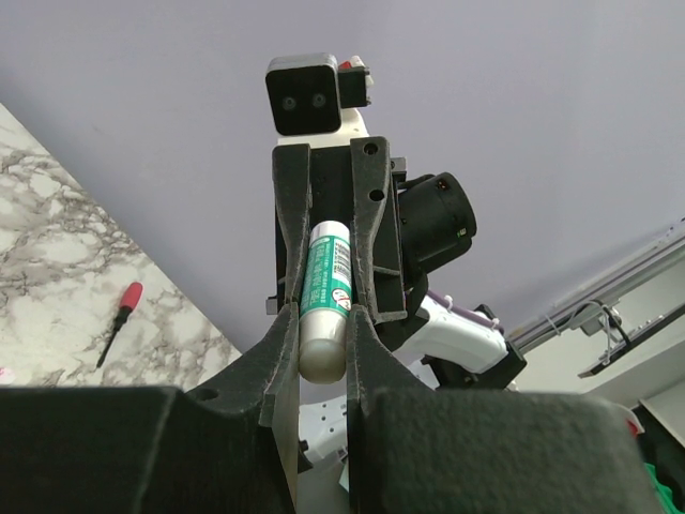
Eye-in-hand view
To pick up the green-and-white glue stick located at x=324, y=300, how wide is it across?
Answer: About 1.9 cm.
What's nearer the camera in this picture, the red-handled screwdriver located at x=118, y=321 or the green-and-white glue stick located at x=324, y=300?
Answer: The green-and-white glue stick.
